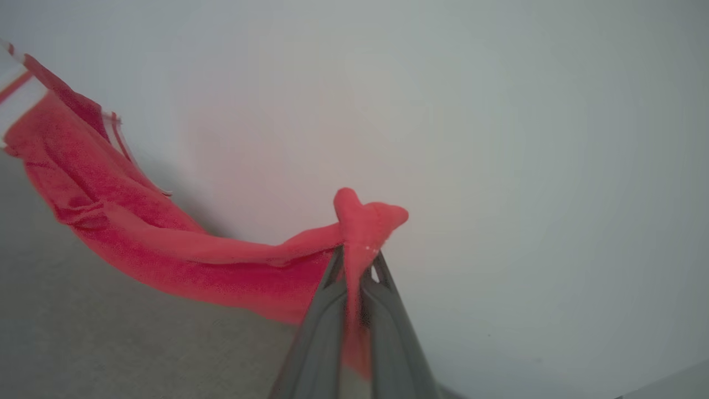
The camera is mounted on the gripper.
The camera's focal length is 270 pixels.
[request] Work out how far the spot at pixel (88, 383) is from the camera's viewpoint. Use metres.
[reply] 0.18
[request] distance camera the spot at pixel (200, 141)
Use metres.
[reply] 0.33
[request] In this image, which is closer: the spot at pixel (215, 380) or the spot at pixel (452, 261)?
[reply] spot at pixel (215, 380)
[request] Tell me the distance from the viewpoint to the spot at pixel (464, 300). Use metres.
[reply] 0.30
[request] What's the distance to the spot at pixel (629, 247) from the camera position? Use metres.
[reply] 0.23
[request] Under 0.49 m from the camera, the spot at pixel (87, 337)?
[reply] yes
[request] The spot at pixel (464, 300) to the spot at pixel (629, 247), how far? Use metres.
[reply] 0.15
